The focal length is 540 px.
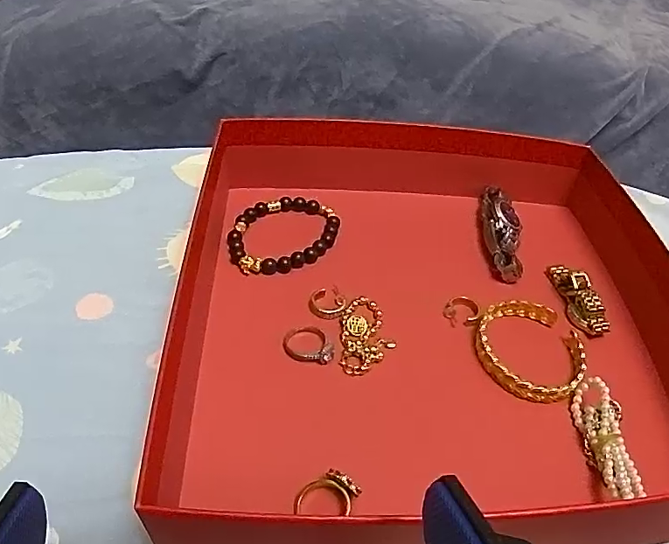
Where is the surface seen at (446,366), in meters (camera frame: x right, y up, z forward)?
(0.052, -0.042, 0.243)

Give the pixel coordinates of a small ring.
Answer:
(309,345)

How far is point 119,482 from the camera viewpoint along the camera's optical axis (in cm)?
18.6

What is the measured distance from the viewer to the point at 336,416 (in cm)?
21.8

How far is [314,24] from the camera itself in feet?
2.386

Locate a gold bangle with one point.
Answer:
[532, 353]

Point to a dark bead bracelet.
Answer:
(284,238)

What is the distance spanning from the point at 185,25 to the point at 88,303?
616 millimetres

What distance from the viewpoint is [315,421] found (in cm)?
21.5

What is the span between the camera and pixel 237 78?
74.8 centimetres

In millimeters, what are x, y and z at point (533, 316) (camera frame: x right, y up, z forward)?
(105, -20, 270)

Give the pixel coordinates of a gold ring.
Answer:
(326,491)

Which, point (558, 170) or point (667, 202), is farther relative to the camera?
point (667, 202)

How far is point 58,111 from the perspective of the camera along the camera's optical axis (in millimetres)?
756

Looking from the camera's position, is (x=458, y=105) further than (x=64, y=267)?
Yes

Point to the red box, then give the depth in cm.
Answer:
[663, 283], 24.9 cm

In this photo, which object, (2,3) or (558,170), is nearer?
(558,170)

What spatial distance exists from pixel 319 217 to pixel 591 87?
0.645m

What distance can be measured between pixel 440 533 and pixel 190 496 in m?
0.118

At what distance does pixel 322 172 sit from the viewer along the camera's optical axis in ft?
1.096

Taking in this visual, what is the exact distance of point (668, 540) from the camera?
176 mm

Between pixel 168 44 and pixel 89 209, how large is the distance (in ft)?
1.680
